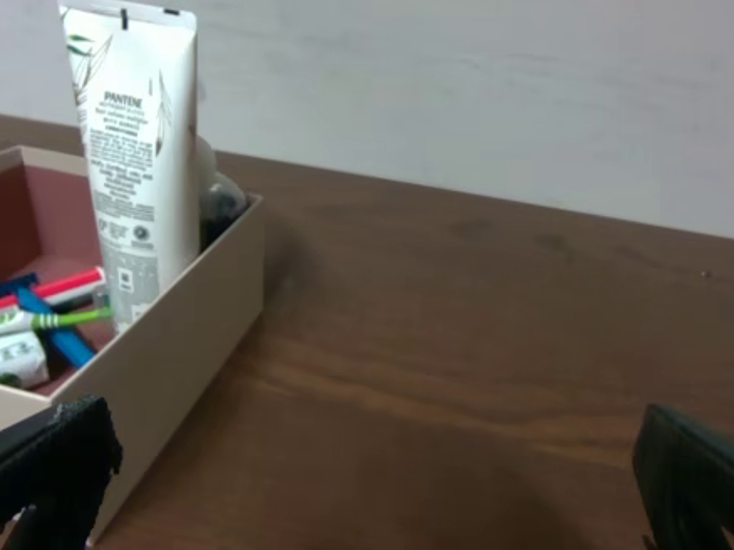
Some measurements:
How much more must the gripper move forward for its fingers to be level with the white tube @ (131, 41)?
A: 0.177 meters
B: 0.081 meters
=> A
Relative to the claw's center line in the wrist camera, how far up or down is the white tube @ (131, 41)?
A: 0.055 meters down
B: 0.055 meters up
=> B
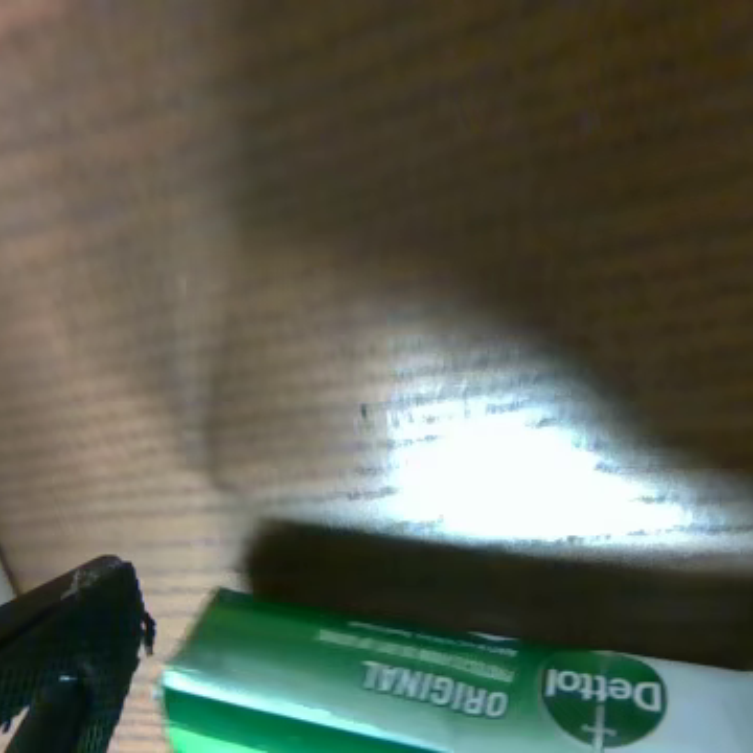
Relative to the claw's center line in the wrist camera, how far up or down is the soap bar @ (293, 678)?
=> 0.009 meters down
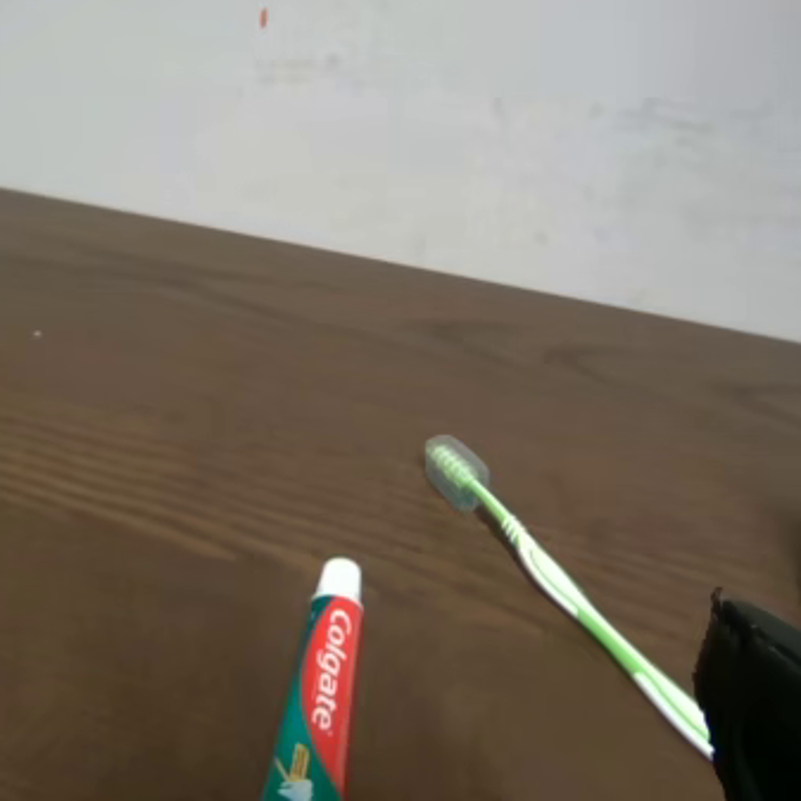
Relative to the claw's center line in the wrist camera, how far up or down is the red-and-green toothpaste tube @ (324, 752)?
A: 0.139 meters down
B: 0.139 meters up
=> A
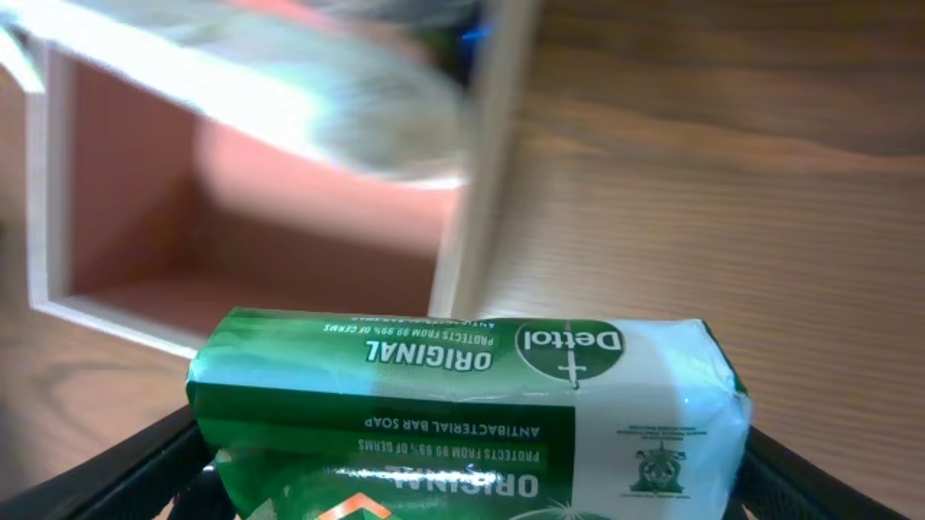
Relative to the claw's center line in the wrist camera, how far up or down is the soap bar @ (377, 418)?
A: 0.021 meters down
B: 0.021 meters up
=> B
